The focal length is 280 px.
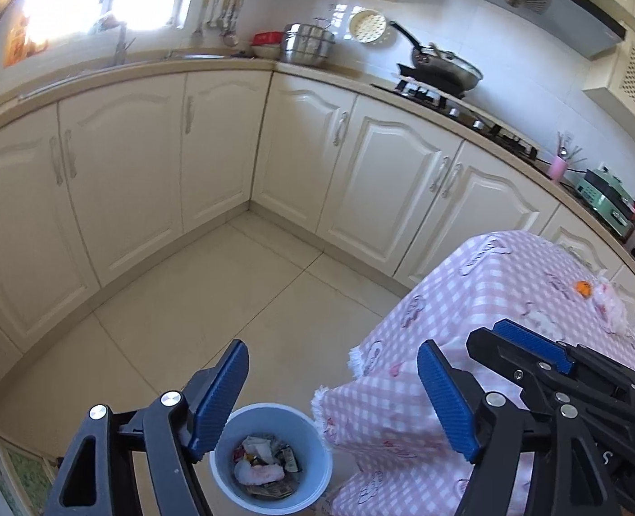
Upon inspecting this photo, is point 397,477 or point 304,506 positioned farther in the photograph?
point 304,506

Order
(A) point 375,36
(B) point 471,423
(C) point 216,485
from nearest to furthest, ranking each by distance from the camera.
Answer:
(B) point 471,423, (C) point 216,485, (A) point 375,36

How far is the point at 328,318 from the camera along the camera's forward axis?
1072 mm

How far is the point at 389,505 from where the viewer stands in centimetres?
25.6

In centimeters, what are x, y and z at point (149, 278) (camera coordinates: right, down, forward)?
(-68.4, 7.4, 98.2)

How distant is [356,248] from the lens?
123.2 centimetres

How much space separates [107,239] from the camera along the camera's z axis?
74.2 centimetres

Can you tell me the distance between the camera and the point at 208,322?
3.017 ft

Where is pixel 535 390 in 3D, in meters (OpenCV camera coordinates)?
(0.092, 0.056, 0.081)

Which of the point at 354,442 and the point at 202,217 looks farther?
the point at 202,217

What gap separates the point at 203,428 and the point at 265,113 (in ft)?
4.200

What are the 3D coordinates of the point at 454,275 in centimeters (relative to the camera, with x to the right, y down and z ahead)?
(19.0, 2.2, 35.6)

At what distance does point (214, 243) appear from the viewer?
4.020 feet

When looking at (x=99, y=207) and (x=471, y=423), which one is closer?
(x=471, y=423)

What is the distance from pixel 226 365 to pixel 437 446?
10.79 inches

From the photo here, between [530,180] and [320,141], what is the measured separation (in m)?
0.810

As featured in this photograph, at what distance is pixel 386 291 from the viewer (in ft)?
4.118

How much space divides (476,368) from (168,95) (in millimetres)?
977

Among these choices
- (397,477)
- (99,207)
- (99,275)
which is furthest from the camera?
(99,275)

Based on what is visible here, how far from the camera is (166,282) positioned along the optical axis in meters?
0.994

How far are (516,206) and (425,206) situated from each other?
1.127 ft

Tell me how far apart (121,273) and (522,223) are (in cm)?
147.0

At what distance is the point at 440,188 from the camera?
0.902m
